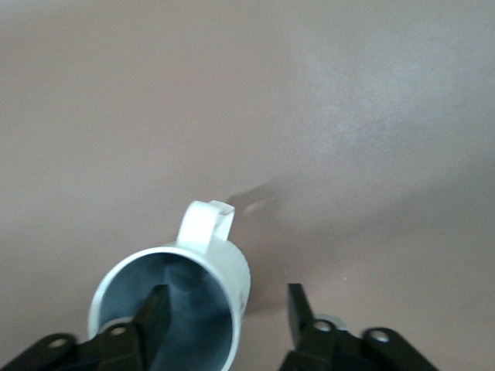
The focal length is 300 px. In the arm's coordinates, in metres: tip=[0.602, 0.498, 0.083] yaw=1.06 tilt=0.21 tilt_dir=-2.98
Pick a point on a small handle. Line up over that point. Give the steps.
Small handle: pixel (206, 220)
Where the gripper would land: (229, 295)
Offset right in the picture ≈ -0.013 m
Offset up in the picture ≈ 0.041 m
Picture right, in the arm's axes = (cos(yaw), sin(yaw)) = (cos(1.06), sin(1.06)) = (0.489, 0.872)
Picture up, in the arm's axes = (-sin(yaw), cos(yaw)) = (-0.872, 0.489)
Move = offset right × picture right + offset up × picture up = -0.013 × (0.489, 0.872) + 0.041 × (-0.872, 0.489) = (-0.042, 0.009) m
Goal = tip + move = (0.602, 0.498) + (-0.042, 0.009) = (0.560, 0.507) m
Distance to move = √((-0.042)² + 0.009²) = 0.043 m
Already lined up (within 0.02 m)? 0.043 ≥ 0.02, so no
